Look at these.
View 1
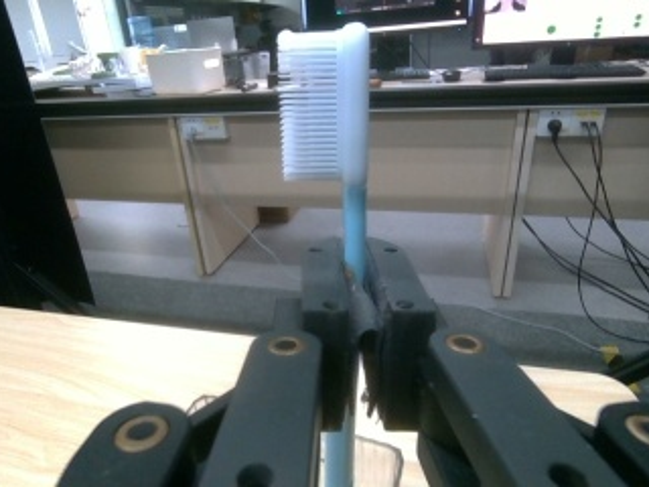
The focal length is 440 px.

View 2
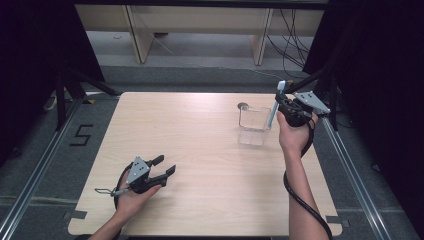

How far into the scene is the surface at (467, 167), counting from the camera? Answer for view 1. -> 144 cm
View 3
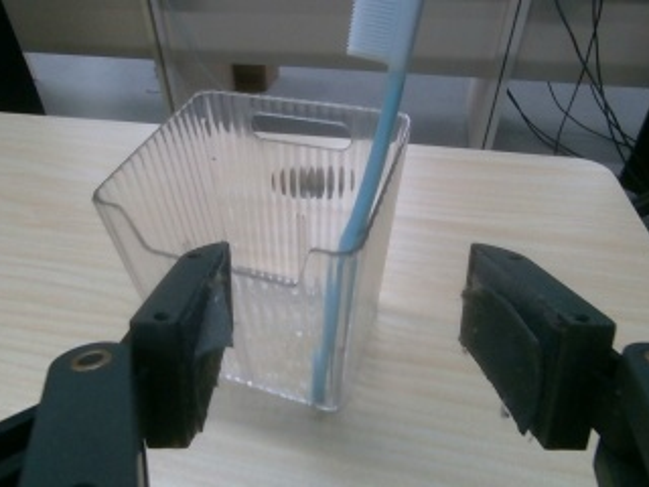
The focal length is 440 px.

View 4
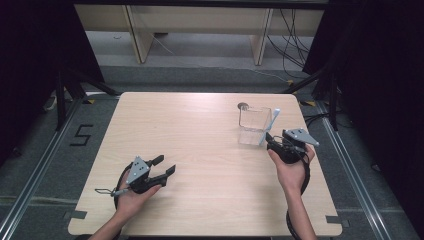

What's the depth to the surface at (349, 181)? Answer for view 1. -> 9 cm
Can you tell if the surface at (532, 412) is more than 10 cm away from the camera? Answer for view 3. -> no
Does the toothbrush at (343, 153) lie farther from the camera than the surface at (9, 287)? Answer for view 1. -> no
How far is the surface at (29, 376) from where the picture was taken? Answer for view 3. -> 23 cm
